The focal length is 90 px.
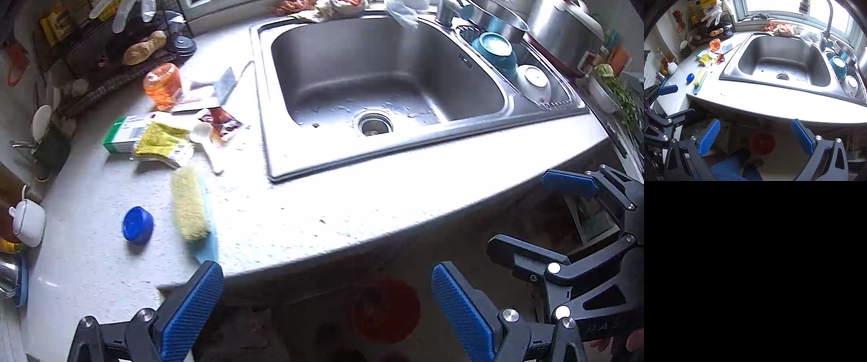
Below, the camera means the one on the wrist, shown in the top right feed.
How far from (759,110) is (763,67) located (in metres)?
0.409

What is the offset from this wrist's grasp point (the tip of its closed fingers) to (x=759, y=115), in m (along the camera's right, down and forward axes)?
(0.007, 0.014, 0.076)

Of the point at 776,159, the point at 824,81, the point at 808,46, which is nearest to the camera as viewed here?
the point at 824,81

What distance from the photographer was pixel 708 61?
330 millimetres

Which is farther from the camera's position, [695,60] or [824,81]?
[695,60]

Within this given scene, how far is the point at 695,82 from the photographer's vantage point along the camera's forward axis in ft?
0.816

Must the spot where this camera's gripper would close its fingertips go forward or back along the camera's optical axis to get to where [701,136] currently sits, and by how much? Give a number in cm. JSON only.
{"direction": "back", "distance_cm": 6.3}

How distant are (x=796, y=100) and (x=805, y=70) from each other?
1.329 feet

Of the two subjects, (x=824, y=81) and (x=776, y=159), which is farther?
(x=776, y=159)

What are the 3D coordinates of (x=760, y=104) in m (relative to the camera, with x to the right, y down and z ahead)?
(0.011, 0.022, 0.210)

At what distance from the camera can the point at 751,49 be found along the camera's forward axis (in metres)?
0.428

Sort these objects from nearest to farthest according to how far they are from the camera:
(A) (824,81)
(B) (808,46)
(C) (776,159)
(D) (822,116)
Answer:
(D) (822,116) → (A) (824,81) → (B) (808,46) → (C) (776,159)

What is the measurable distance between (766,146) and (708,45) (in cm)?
96.1

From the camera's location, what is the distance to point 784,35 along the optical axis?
15.37 inches

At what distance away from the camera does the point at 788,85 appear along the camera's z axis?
0.728 feet

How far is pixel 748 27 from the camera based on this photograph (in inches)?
18.05

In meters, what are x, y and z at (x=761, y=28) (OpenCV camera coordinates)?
(0.032, -0.458, 0.442)

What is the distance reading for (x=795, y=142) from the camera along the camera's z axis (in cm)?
73.7

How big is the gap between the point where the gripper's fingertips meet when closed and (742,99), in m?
0.103

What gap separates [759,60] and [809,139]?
22.47 inches

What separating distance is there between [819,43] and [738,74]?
0.542m

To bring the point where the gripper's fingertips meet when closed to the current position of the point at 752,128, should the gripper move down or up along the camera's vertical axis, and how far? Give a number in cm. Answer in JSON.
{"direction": "down", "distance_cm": 30.9}

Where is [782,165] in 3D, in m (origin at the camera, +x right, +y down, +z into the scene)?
(0.276, 0.740, 0.627)

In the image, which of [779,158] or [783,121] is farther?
[779,158]

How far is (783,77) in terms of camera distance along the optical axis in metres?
0.497

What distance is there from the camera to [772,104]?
206 millimetres

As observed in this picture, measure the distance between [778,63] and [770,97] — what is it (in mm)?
412
